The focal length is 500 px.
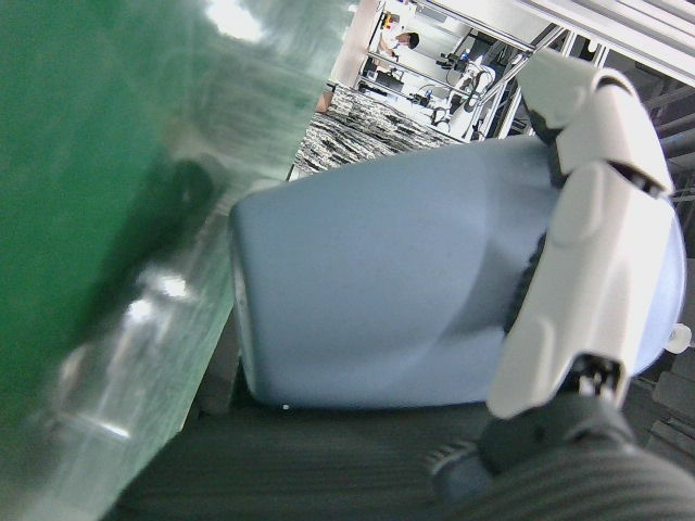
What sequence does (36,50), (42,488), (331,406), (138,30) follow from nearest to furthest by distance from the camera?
(36,50), (138,30), (42,488), (331,406)

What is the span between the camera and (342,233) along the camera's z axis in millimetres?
174

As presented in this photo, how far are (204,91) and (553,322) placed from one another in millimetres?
104

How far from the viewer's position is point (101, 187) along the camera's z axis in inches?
4.12

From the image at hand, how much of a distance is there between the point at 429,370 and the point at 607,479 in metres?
0.077

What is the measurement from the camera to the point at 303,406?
16.9 centimetres

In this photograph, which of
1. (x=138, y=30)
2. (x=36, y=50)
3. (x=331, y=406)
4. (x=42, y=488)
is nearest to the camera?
(x=36, y=50)

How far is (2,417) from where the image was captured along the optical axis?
108 millimetres

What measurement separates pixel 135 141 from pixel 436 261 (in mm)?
97

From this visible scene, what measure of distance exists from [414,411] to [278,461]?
5.7cm

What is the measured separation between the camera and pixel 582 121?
12.4 cm

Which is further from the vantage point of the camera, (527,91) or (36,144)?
(527,91)

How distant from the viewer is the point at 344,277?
170mm

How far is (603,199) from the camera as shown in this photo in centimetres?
10.7

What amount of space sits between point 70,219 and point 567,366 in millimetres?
102

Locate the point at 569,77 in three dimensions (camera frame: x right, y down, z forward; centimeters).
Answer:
(6.0, -5.1, 13.8)

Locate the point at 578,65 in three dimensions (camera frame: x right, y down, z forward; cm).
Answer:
(6.3, -5.5, 13.9)

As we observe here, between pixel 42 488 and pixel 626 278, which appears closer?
pixel 626 278

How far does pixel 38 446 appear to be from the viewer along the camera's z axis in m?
0.128

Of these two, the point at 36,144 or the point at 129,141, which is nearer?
the point at 36,144

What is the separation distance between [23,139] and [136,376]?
0.399ft

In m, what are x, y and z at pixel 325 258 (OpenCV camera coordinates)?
(-0.008, -0.002, 0.171)

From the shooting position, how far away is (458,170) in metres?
0.182
